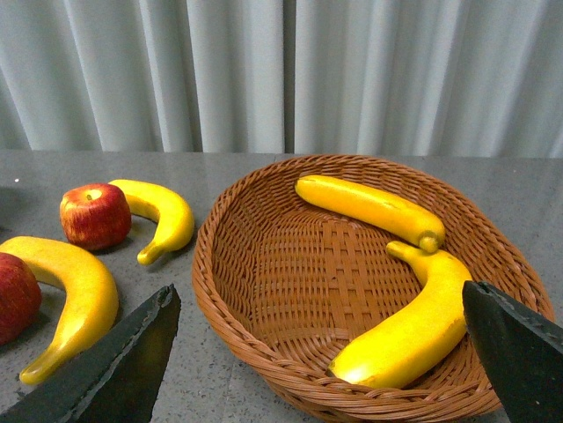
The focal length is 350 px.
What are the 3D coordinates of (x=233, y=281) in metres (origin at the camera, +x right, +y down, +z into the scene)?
(-0.041, 0.056, 0.300)

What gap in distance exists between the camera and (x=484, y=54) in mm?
571

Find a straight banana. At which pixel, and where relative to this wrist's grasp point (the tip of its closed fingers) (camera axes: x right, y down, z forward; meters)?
(369, 207), offset (0.088, -0.032, 0.281)

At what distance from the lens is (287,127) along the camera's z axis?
2.123ft

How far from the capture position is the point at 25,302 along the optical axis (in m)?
0.277

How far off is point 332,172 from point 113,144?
17.50 inches

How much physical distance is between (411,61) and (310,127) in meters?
0.198

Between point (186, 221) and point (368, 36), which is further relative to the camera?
point (368, 36)

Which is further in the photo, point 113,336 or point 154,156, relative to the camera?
point 154,156

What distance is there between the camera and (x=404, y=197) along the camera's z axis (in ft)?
1.342

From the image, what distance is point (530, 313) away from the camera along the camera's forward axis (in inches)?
3.30

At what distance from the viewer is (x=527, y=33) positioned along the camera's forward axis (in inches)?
21.10

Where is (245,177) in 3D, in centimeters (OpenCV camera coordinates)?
(-4.1, -4.3, 39.5)

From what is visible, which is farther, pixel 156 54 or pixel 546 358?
pixel 156 54

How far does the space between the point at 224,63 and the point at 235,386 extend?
0.517m

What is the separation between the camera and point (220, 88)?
0.605m

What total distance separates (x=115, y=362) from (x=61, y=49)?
711 mm

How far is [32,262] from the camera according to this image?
1.051ft

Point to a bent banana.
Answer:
[413,327]
